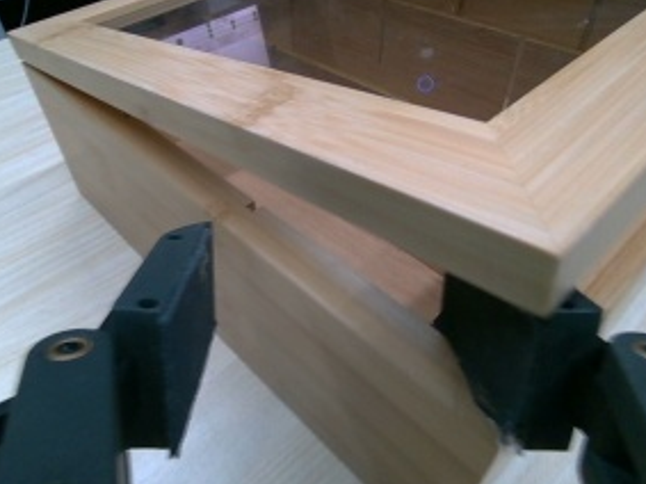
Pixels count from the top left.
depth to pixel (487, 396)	0.080 meters
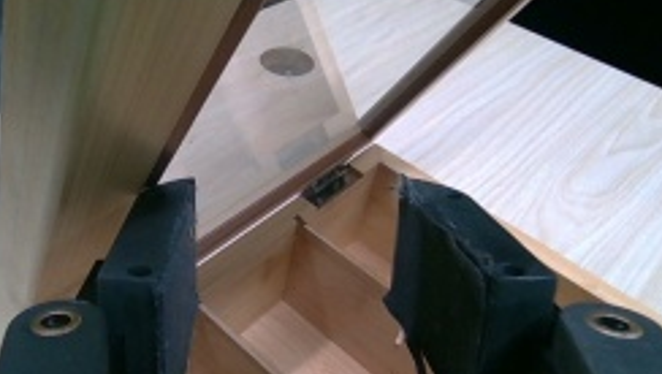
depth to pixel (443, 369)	0.090 meters
